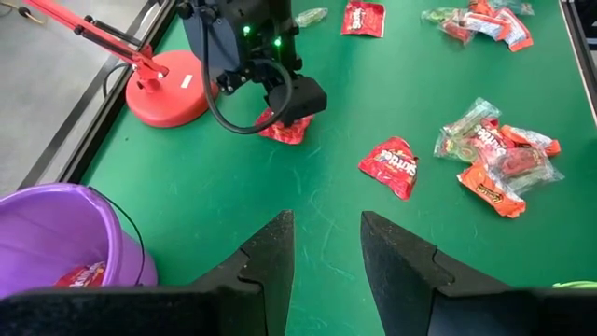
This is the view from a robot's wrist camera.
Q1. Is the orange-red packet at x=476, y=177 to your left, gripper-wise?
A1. No.

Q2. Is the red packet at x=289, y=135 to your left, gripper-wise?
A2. Yes.

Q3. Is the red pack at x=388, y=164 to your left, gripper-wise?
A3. No.

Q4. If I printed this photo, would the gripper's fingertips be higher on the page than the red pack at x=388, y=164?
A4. No.

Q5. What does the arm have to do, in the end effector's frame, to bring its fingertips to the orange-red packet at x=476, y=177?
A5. Right 20.7cm, down 8.1cm, forward 25.4cm.

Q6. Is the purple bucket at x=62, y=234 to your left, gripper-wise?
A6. Yes.

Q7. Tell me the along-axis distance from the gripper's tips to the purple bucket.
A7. 18.4cm.

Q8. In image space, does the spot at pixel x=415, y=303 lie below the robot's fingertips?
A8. Yes.

